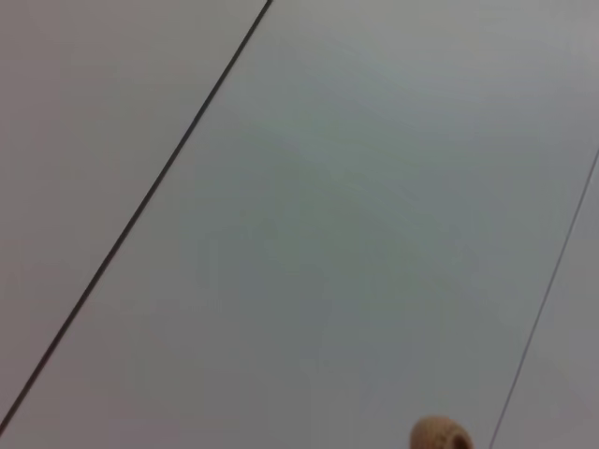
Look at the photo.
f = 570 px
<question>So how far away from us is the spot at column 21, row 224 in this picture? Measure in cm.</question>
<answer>Maybe 30.9 centimeters.</answer>
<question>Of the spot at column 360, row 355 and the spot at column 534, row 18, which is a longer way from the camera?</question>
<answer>The spot at column 534, row 18 is further.</answer>
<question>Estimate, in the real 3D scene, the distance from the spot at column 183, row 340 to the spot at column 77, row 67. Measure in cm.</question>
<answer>roughly 17.2 centimeters</answer>
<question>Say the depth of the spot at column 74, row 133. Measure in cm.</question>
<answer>Depth: 32.5 centimeters.</answer>
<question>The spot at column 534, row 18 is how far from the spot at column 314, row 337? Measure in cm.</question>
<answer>Estimated: 37.6 centimeters.</answer>
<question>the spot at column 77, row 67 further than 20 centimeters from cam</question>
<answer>yes</answer>
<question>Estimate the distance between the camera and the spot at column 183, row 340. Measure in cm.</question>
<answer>It's roughly 34.8 centimeters from the lens.</answer>
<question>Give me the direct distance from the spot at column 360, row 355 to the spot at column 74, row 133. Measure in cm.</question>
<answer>It comes to 24.4 centimeters.</answer>
